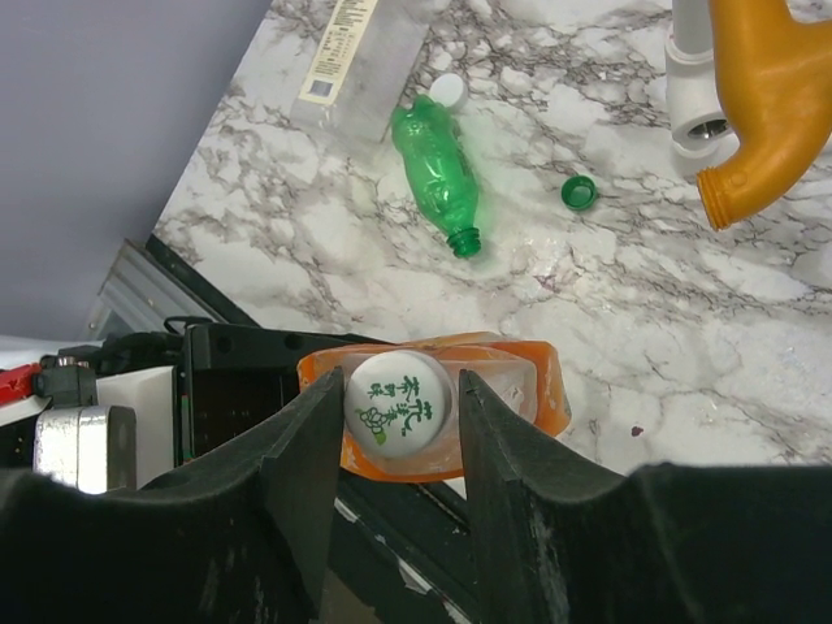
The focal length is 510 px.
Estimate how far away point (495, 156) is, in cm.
50.3
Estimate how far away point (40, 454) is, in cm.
17.3
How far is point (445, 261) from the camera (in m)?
0.513
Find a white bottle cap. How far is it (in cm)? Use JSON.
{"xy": [397, 399], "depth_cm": 13.8}
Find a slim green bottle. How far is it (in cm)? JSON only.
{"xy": [443, 185], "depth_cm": 46.4}
